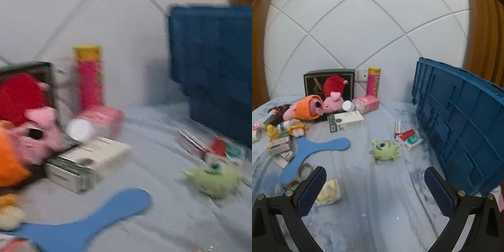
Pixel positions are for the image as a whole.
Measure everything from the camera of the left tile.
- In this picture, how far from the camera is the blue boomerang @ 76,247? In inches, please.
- 11.9 in
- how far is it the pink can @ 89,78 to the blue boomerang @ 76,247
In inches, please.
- 17.9 in
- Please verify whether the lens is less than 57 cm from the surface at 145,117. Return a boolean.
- False
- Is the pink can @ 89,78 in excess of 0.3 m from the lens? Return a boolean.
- True
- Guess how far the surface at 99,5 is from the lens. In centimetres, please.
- 74.8 cm
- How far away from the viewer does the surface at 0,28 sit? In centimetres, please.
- 64.3 cm
